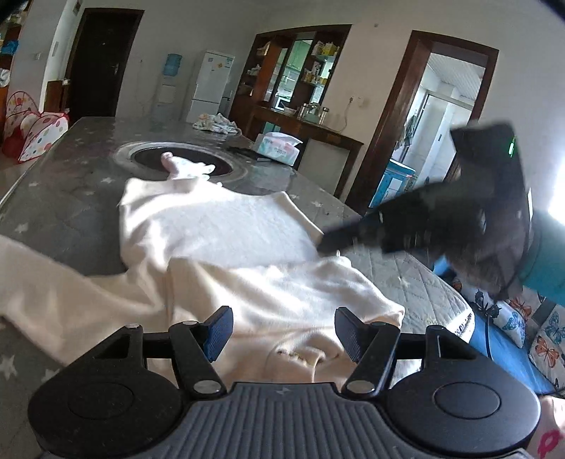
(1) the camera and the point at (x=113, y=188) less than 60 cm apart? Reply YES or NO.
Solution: YES.
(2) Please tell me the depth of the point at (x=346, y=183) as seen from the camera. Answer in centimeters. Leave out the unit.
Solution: 241.9
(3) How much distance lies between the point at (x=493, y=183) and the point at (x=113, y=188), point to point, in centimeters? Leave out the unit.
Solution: 45.9
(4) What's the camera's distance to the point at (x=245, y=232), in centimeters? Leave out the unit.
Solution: 33.3
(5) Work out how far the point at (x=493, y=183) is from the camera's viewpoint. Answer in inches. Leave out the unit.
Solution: 5.8
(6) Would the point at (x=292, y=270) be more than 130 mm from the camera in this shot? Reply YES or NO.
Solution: YES.
